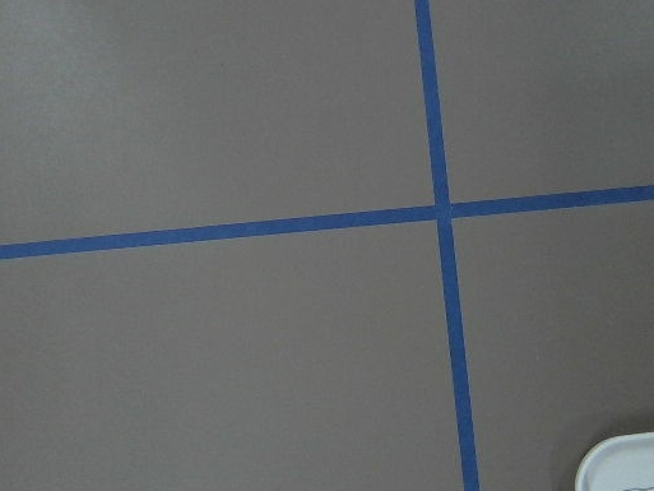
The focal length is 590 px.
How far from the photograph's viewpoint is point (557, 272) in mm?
389

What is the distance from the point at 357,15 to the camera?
0.418 meters

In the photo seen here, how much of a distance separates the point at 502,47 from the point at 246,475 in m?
0.336

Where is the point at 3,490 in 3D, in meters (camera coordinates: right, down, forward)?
(-0.220, 0.167, 0.402)

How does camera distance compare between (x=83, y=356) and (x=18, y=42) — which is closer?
(x=83, y=356)

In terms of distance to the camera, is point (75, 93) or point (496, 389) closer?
point (496, 389)

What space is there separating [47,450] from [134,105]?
0.246 metres

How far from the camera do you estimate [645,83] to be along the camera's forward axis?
0.398 m

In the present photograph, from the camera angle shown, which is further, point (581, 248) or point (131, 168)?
point (131, 168)

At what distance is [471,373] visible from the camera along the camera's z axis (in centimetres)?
38.7

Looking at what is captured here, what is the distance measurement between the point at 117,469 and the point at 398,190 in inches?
10.50

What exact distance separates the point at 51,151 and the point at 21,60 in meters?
0.073

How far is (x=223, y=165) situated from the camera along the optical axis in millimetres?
414

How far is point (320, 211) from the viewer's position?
405mm

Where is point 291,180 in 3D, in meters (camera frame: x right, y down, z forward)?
(-0.025, -0.045, 0.409)

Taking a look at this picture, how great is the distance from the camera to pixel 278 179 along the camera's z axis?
1.345 feet

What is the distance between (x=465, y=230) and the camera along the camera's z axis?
397mm

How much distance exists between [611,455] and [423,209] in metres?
0.196

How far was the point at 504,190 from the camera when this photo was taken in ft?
1.304

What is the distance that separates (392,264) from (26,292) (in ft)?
0.837

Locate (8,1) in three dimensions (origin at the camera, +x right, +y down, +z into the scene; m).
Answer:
(-0.235, -0.180, 0.440)
